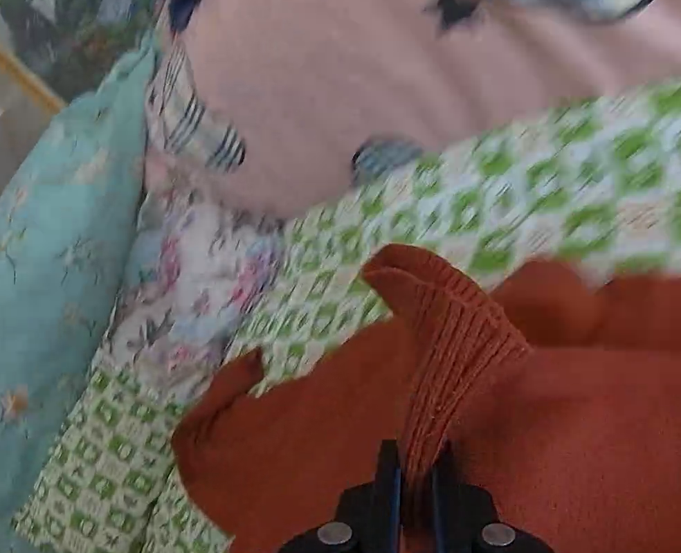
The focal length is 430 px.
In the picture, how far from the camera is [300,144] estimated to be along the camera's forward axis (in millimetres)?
507

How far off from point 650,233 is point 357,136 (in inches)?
12.55

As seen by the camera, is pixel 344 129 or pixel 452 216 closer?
pixel 452 216

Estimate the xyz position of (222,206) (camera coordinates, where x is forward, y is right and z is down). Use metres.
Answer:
(0.712, -0.204, -0.123)

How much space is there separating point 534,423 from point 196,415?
0.55 meters

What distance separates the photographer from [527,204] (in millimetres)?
326

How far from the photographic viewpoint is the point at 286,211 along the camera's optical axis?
0.65 meters

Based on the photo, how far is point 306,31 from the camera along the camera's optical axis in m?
0.36

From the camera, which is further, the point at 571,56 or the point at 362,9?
the point at 362,9

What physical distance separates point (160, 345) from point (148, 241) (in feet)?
0.62

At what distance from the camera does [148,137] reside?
679 millimetres

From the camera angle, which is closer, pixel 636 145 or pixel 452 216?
pixel 636 145

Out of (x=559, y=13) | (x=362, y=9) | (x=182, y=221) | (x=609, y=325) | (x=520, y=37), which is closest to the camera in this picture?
(x=609, y=325)

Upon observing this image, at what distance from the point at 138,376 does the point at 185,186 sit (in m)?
0.33

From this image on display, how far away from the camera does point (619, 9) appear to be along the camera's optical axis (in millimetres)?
205

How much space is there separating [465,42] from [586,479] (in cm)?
32.5

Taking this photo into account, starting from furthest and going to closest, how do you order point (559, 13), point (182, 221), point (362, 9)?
point (182, 221) > point (362, 9) > point (559, 13)

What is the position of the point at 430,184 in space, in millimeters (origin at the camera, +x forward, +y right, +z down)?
(421, 89, -95)

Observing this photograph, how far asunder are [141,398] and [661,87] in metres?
0.77

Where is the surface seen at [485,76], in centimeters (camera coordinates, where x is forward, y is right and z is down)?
(31.9, 11.4, -17.4)

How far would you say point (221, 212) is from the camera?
27.97 inches

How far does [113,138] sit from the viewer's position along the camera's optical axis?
642 mm

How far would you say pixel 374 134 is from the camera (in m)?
0.44
